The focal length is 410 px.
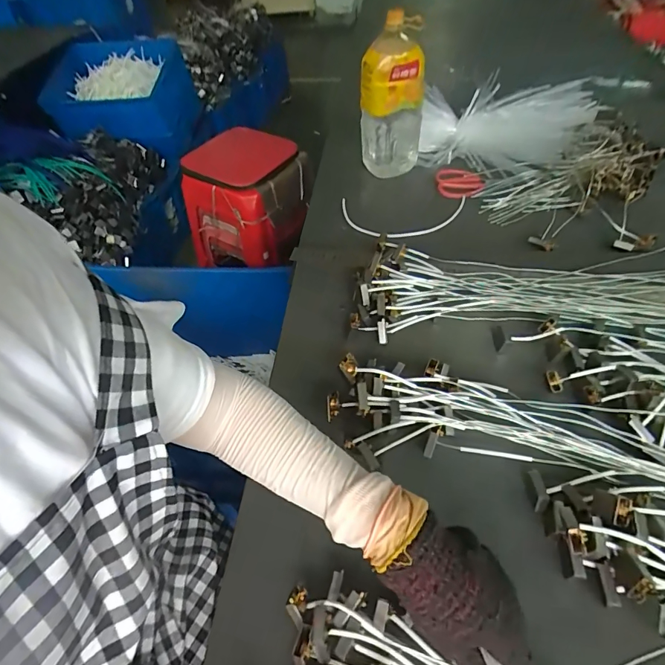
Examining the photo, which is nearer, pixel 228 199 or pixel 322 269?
pixel 322 269

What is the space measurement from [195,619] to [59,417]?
0.32 meters

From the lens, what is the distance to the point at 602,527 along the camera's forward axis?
39.3 centimetres

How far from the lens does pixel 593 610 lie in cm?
39.1

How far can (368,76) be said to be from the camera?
30.30 inches

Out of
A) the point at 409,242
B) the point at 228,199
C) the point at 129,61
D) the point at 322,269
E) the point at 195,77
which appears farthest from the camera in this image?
the point at 195,77

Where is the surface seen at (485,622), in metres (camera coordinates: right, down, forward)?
(0.110, 0.208, 0.298)

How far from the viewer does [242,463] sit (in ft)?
1.26

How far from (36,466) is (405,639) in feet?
1.11

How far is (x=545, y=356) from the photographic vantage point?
58.2cm

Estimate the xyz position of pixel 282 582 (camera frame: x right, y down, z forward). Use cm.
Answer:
(-5.4, 26.9, 45.0)

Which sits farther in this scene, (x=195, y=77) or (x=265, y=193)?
(x=195, y=77)

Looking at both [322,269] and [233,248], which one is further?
[233,248]

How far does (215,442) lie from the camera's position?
15.17 inches

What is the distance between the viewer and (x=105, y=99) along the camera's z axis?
1.82 metres

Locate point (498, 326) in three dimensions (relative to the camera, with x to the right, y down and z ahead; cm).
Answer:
(24.7, -1.0, 61.1)

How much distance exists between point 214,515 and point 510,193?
788 mm

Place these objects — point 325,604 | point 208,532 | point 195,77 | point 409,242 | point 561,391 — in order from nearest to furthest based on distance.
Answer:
point 325,604, point 208,532, point 561,391, point 409,242, point 195,77

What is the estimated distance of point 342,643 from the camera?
36.8cm

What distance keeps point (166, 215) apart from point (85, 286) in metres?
1.79

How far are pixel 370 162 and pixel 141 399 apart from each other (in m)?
0.81

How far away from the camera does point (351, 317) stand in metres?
0.61

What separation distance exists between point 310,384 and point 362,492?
268mm
